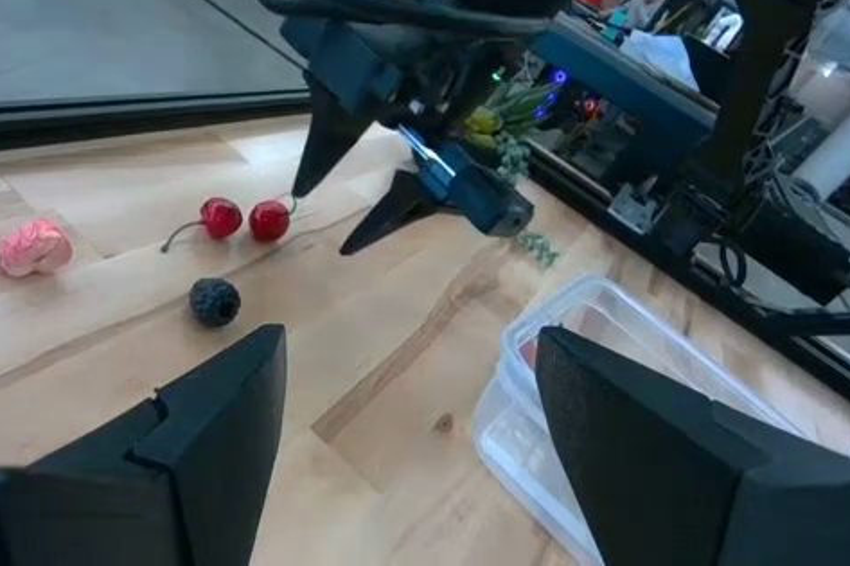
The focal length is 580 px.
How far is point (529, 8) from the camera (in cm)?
27.9
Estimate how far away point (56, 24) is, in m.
2.154
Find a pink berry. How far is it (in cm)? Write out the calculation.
Pixel: (33, 247)
Edge pixels: (20, 227), (43, 274)
Apparent size = sqrt((43 - 20)^2 + (274 - 227)^2) = 52 px
True size ≈ 2.3 cm
Distance from the camera = focal length * true size / apparent size = 580 * 2.3 / 52 = 25.7 cm
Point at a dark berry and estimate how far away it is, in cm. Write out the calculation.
Pixel: (212, 300)
Edge pixels: (189, 302), (239, 302)
Apparent size = 239 - 189 = 50 px
True size ≈ 2.4 cm
Distance from the camera = focal length * true size / apparent size = 580 * 2.4 / 50 = 27.8 cm
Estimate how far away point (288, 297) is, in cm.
33.8
